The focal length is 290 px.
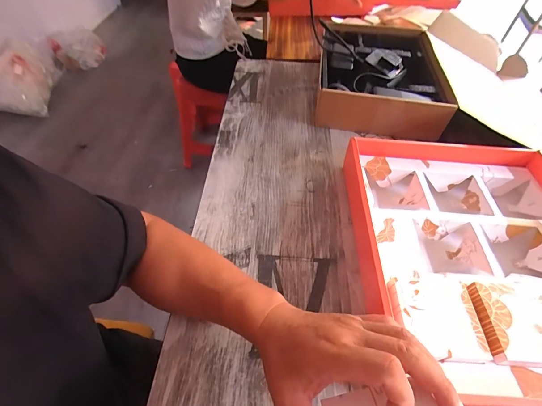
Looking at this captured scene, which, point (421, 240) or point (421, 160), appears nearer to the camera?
point (421, 240)

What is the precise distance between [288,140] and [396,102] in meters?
0.220

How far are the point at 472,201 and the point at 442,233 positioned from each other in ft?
0.323

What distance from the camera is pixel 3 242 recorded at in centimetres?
20.5

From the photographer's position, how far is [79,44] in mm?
2040

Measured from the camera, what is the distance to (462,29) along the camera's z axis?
0.777 meters

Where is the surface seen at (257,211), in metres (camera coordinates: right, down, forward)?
(-0.022, 0.014, 0.476)

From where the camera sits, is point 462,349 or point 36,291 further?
point 462,349

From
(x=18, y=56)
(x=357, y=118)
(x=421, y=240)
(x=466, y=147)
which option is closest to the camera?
(x=421, y=240)

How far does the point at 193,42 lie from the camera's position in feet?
3.560

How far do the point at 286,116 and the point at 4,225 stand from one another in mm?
536

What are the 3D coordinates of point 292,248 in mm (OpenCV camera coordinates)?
(31, 68, 432)

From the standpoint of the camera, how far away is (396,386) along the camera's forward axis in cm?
19.9

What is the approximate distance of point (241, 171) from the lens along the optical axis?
53.2 centimetres

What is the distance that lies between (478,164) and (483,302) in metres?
0.281

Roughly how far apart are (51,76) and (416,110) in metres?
2.142

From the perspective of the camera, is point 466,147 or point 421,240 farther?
point 466,147

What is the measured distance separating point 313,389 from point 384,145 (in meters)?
0.400

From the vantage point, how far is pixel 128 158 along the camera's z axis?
1.701 meters

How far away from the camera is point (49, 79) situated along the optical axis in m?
1.785

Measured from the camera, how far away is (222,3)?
3.841 ft

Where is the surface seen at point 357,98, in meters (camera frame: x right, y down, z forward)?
(0.168, -0.204, 0.569)

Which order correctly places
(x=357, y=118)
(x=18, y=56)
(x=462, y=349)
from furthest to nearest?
(x=18, y=56), (x=357, y=118), (x=462, y=349)
